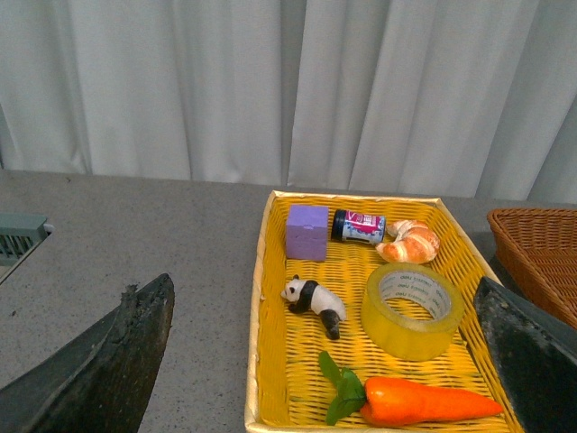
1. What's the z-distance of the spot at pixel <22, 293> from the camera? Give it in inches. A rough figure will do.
Maybe 18 in.
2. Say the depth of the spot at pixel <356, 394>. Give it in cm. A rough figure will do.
Depth: 33 cm.
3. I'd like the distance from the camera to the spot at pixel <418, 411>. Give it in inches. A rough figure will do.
That's 13 in.
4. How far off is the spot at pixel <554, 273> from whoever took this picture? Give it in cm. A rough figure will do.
Looks like 53 cm.
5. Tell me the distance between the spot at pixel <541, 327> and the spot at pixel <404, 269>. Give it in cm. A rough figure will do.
About 39 cm apart.
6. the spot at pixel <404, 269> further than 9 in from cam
Yes
